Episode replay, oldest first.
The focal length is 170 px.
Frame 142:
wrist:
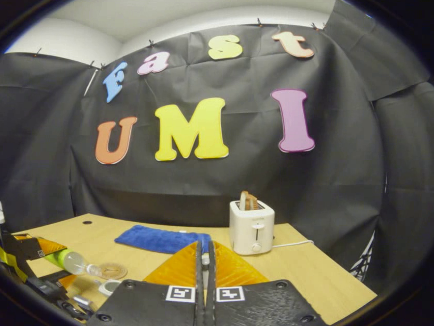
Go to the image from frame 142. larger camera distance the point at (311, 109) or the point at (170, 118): the point at (170, 118)
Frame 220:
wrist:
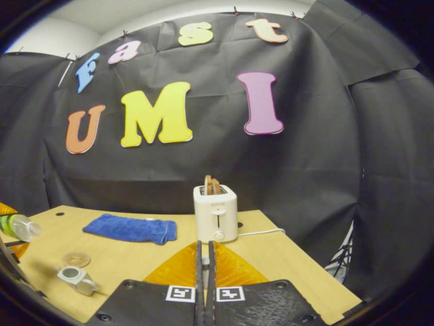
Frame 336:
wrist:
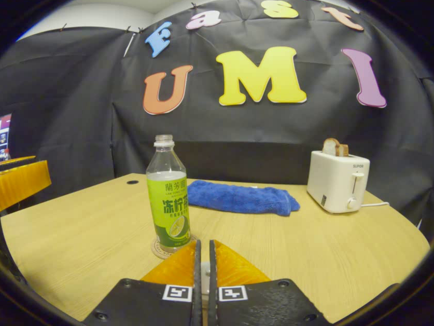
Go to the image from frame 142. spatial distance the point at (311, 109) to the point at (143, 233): 89 cm
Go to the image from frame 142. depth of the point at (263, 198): 67 cm
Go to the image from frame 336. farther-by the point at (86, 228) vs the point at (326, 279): 14 cm
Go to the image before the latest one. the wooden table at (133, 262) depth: 32 cm
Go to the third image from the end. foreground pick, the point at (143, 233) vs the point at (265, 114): the point at (143, 233)
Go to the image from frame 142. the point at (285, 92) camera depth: 64 cm
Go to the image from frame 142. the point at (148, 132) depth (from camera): 80 cm
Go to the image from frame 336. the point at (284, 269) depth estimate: 19 cm
